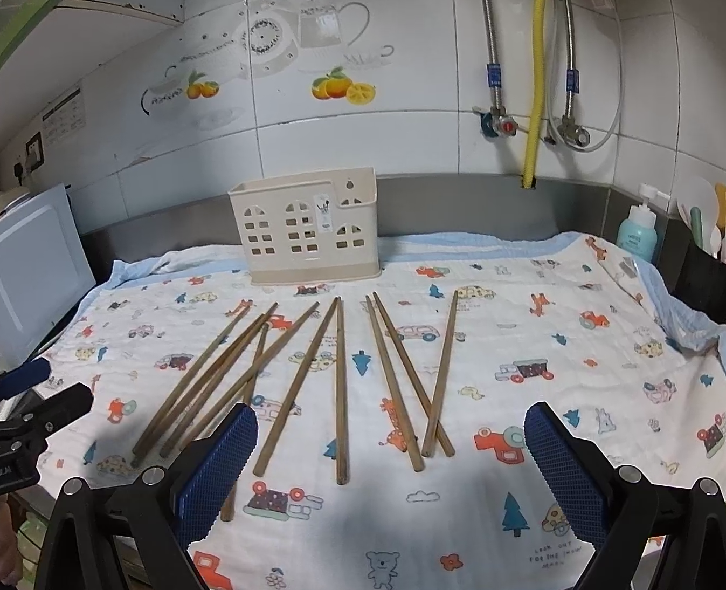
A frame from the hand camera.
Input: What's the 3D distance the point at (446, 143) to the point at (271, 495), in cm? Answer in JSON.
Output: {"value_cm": 52.9}
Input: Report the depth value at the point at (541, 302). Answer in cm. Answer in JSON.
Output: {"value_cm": 36.8}
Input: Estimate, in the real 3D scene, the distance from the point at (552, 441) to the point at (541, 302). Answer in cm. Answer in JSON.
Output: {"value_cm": 33.5}
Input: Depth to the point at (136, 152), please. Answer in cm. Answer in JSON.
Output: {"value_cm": 49.5}
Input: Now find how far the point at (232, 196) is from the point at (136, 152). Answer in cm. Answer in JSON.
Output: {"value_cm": 32.5}
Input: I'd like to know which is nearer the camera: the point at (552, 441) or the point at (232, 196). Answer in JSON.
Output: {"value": "point at (552, 441)"}
